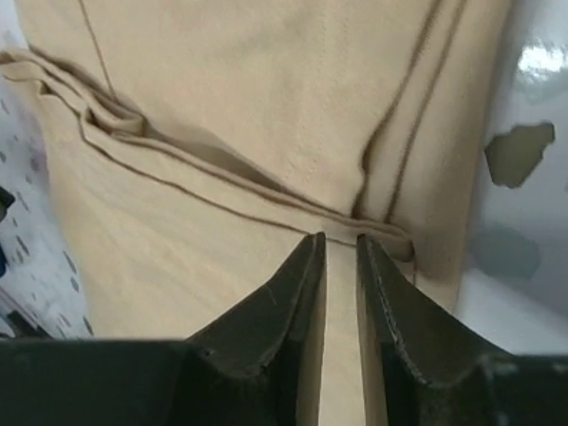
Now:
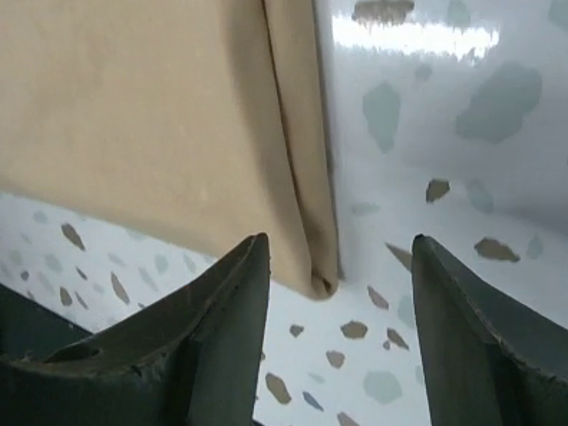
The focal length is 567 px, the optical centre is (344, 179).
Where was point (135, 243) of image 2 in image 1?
out of view
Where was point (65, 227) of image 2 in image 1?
hidden
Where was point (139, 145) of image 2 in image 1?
out of view
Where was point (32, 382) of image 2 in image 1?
on the gripper
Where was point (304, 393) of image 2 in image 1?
out of view
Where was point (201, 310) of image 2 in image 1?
on the gripper
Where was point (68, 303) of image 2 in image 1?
out of view
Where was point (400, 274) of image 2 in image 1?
out of view
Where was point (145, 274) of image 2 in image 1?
out of view
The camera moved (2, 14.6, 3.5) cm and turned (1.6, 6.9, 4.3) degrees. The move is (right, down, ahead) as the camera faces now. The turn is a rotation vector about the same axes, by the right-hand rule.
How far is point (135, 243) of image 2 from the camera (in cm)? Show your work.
In image 1: out of view, so can't triangulate
Estimated depth ≈ 28.2 cm
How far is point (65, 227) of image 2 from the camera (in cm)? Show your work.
In image 1: hidden, so can't triangulate
Estimated depth ≈ 31.8 cm
